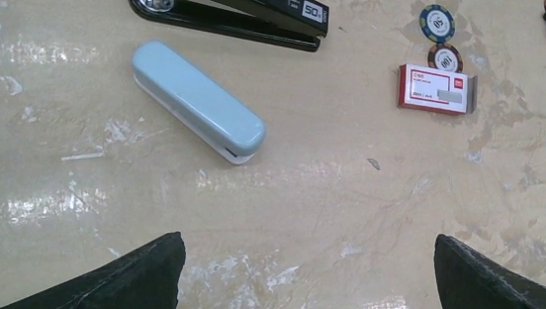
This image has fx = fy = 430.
> In three-dimensional space, how far apart are the spot at pixel (489, 271) and the light-blue block @ (198, 102)? Give it in cm. Roughly is fine. Return JSON.
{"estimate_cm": 23}
> Give me the range from the camera to the spot at pixel (214, 143). Give it in cm. Roughly is fine. Return JSON.
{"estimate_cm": 33}
> Where along the depth axis is the light-blue block @ (198, 102), counting from the camera? Give it in cm. Roughly is fine. Return JSON.
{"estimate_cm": 30}
> What distance is the spot at pixel (499, 123) from the camera at? Give it in cm. Roughly is fine. Return JSON.
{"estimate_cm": 41}
> Distance from camera: which is greater, the spot at pixel (489, 271) or the spot at pixel (396, 289)? Return JSON.
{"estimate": "spot at pixel (396, 289)"}
